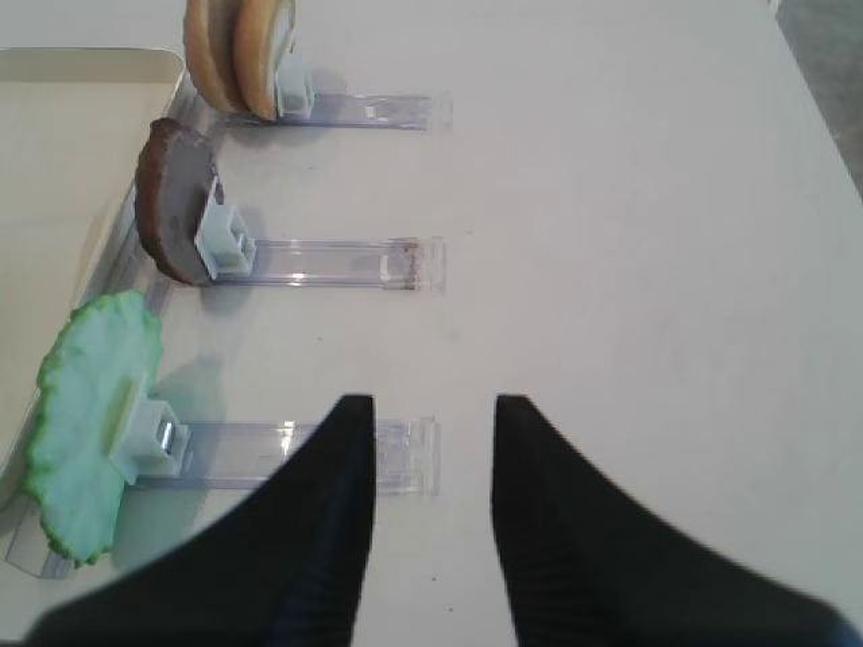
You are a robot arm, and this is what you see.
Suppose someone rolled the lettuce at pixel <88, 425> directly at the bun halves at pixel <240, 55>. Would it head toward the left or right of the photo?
right
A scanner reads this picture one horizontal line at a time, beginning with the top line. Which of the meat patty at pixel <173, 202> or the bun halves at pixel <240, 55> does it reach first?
the bun halves
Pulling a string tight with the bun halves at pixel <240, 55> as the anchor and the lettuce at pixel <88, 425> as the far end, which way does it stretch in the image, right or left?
left
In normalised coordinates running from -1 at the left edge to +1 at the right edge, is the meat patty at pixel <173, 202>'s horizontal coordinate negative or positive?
negative
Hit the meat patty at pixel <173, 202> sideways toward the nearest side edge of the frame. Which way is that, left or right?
left
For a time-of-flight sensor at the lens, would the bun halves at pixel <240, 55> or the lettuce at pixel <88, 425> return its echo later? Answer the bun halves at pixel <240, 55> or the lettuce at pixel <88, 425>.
the bun halves
